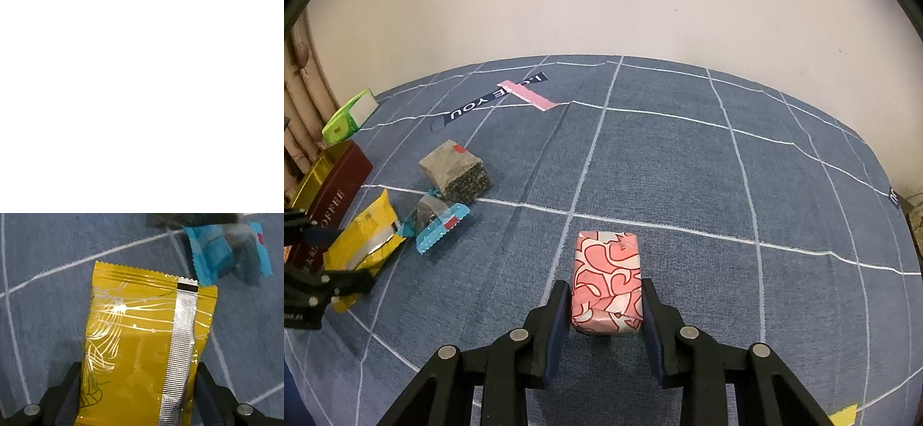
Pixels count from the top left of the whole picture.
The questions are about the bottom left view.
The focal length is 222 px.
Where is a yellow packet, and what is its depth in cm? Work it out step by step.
Location: (142, 360)
Endpoints: (83, 351), (196, 370)
Apparent size = √((196 − 83)² + (370 − 351)²) = 115 px
Actual size ≈ 5.6 cm
Depth = focal length × actual size / apparent size = 222 × 5.6 / 115 = 10.8 cm
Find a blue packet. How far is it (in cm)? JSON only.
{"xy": [224, 252], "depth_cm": 11.9}
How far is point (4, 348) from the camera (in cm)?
13.2
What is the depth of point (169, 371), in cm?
10.2
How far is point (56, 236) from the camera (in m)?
0.15
